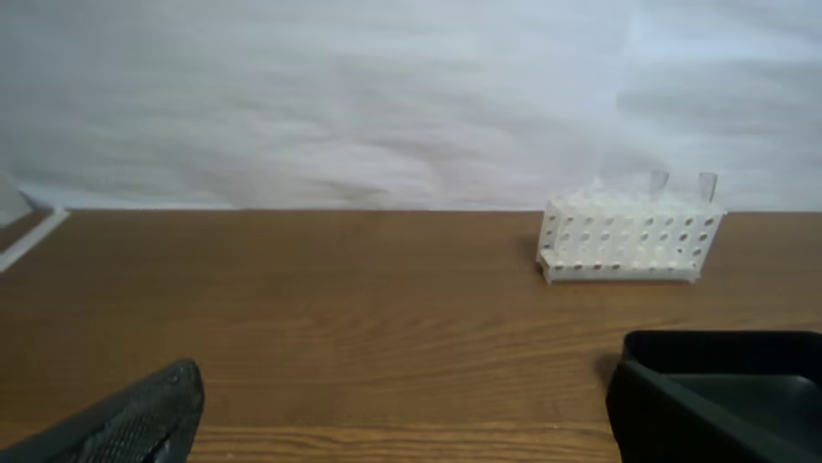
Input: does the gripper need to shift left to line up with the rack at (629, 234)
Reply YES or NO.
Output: NO
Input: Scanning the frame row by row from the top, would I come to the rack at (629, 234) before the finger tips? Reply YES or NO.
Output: YES
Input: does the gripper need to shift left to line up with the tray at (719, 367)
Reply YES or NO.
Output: NO
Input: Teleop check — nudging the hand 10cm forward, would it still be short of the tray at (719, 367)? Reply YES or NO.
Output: YES
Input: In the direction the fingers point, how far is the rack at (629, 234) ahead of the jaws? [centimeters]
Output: approx. 34.2cm
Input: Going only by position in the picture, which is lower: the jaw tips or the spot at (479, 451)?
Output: the spot at (479, 451)
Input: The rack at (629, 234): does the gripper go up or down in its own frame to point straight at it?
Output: down
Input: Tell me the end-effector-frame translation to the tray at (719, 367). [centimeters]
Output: 26.4cm to the right / 18.3cm down / 20.0cm forward
